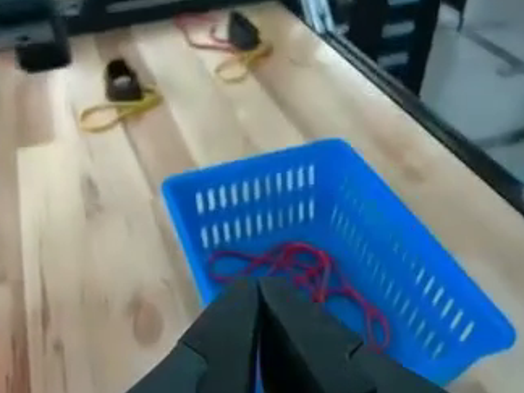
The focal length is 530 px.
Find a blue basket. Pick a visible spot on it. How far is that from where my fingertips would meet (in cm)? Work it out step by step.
Where the fingertips would meet: at (260, 301), depth ≈ 11.0 cm
Blue basket: at (303, 194), depth ≈ 32.4 cm
Ahead = object depth - fingertip depth = 32.4 - 11.0 = 21.4 cm
Right of the fingertips ≈ 4.6 cm
Down from the fingertips ≈ -2.8 cm
Total distance = √(ahead² + right² + down²) = √(21.4² + 4.6² + (-2.8)²) = 22.1 cm
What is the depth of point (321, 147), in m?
0.31
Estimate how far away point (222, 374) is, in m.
0.06
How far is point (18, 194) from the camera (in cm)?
38.3
